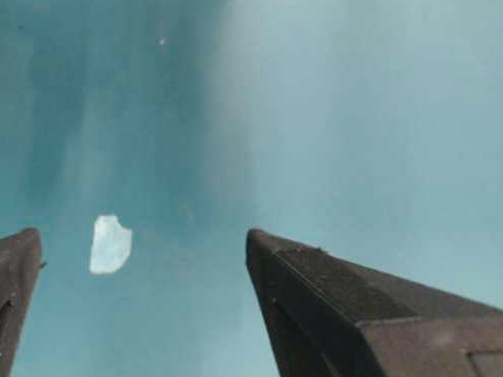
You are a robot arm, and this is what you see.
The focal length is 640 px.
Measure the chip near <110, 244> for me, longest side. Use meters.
0.017m
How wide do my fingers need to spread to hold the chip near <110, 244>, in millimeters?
12mm
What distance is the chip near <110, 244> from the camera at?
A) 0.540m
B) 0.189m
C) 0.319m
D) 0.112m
B) 0.189m
